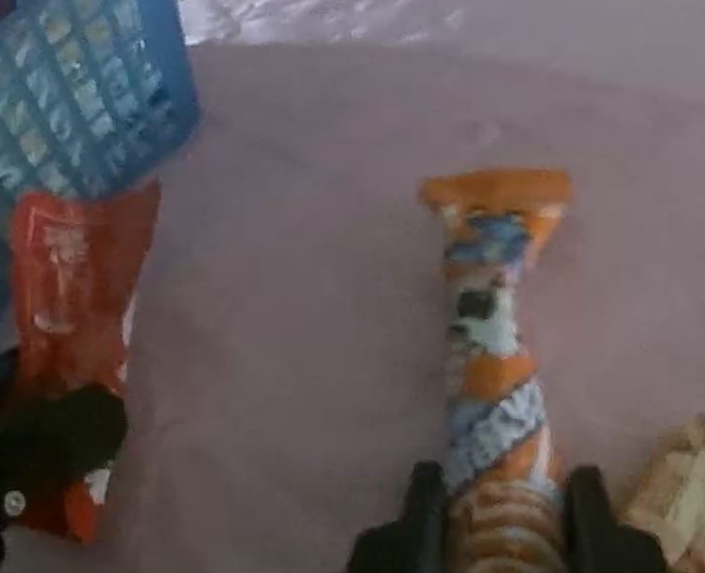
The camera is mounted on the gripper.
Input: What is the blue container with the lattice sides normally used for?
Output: Holding or storing items
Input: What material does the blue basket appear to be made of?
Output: Plastic
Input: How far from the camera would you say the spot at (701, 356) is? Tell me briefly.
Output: Maybe 0.130 m.
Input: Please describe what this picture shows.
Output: A slender orange packet with blue and white markings lies between two dark gripper fingers on a pale surface, with a red packet and a blue lattice-sided basket to the left.
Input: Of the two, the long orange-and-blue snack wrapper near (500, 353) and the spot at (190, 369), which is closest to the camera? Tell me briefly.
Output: the long orange-and-blue snack wrapper near (500, 353)
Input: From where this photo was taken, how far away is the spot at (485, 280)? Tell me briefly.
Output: I'd say 0.133 m.
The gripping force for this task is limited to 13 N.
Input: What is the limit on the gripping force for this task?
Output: 13 N
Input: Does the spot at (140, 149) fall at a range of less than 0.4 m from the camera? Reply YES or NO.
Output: YES
